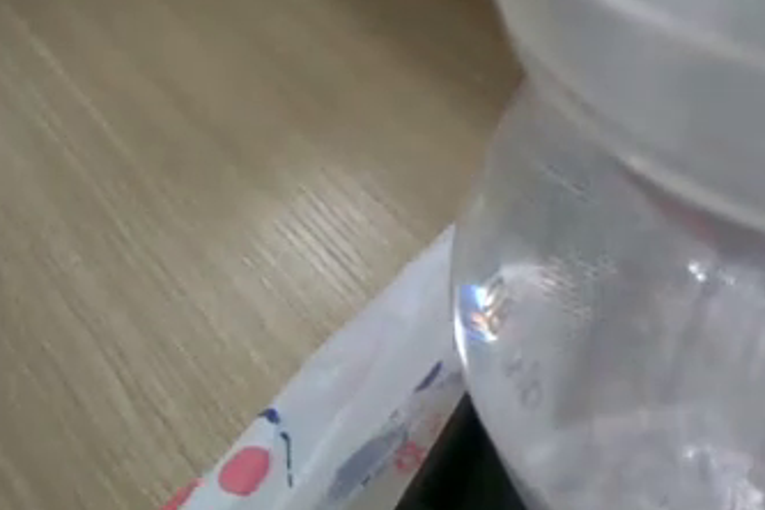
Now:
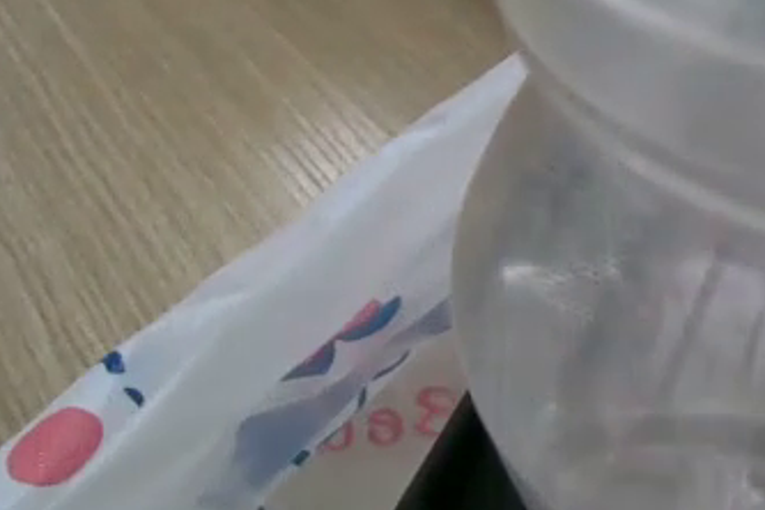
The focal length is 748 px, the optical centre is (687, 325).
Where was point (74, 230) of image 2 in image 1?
[138, 306]
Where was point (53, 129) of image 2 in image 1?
[110, 220]
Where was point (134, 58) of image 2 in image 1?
[172, 156]
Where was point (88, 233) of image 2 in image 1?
[149, 307]
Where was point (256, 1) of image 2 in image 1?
[272, 102]
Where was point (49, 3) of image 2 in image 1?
[94, 109]
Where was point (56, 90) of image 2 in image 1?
[109, 186]
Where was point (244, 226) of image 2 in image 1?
[280, 297]
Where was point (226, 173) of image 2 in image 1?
[260, 253]
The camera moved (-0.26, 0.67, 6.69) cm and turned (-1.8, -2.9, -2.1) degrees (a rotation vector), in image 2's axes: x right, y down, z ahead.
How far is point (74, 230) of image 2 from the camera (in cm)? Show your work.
Match in image 1: (138, 306)
Lens distortion: too large to triangulate
Depth by eye ≈ 25.7 cm
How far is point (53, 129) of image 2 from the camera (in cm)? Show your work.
Match in image 1: (110, 220)
Lens distortion: too large to triangulate
Depth by eye ≈ 28.0 cm
